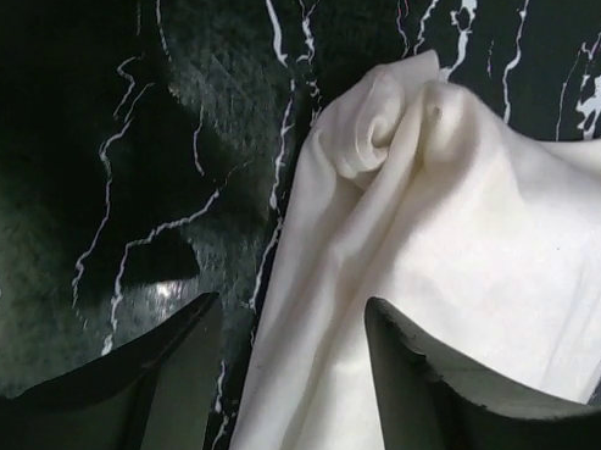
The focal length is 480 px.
* **the surface at (430,183) depth estimate:** 14.9 cm
* **the surface at (430,183) / the surface at (67,89) distance:** 10.6 cm
* **camera-nearest of the surface at (304,66) and the surface at (526,85):** the surface at (304,66)
* **the surface at (272,98) z-depth:** 14.7 cm
* **viewer distance to the surface at (558,265):** 19.7 cm
* **camera-to-surface at (67,89) distance:** 12.0 cm
* **3D dist the surface at (558,265) to the surface at (526,85):** 7.5 cm
